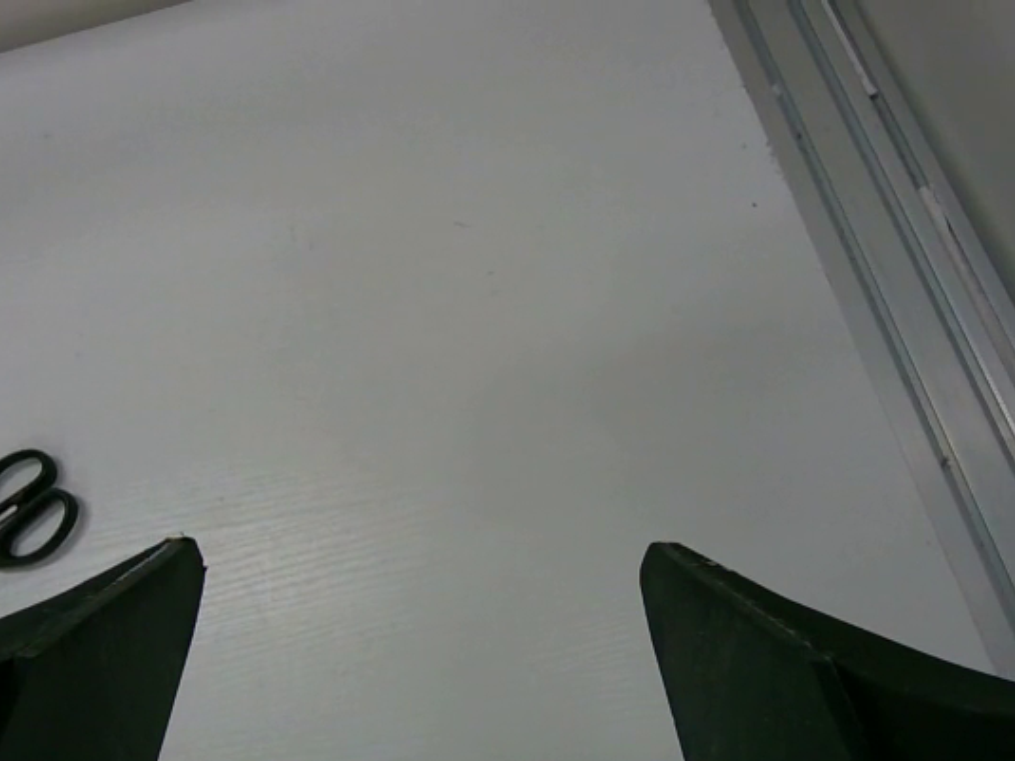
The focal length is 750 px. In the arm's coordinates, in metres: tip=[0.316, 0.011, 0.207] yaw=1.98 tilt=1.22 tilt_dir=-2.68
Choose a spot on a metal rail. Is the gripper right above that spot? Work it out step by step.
Metal rail: pixel (898, 266)
Spot straight below the gripper: (489, 656)
Error right in the image ≈ 0.220 m
Error up in the image ≈ 0.192 m
Image right, in the arm's axes = (cos(yaw), sin(yaw)) = (cos(1.98), sin(1.98)) = (-0.398, 0.917)
Image up, in the arm's axes = (-sin(yaw), cos(yaw)) = (-0.917, -0.398)
Move = error right × image right + error up × image up = 0.220 × (-0.398, 0.917) + 0.192 × (-0.917, -0.398) = (-0.264, 0.125) m
Goal = tip + move = (0.316, 0.011) + (-0.264, 0.125) = (0.052, 0.136) m
Distance to move = √((-0.264)² + 0.125²) = 0.292 m
Lined up (within 0.02 m)? 0.292 ≥ 0.02, so no
